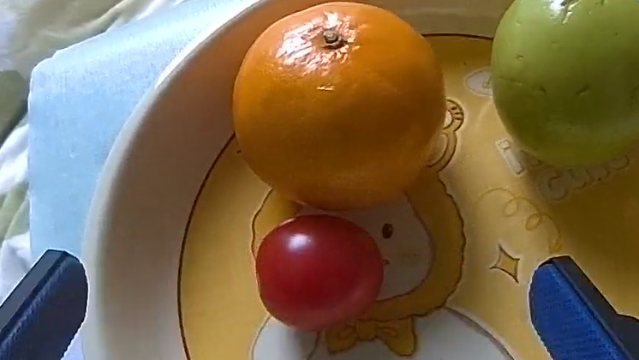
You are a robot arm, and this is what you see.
If the image were mirrored left to right before planning, on which side, left or right, would the green apple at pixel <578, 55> appear?
A. left
B. right
Answer: A. left
Measuring each object's horizontal distance from the right edge of the image, which is farther, the mandarin at pixel <340, 102> or the green apple?
A. the green apple
B. the mandarin
Answer: B. the mandarin
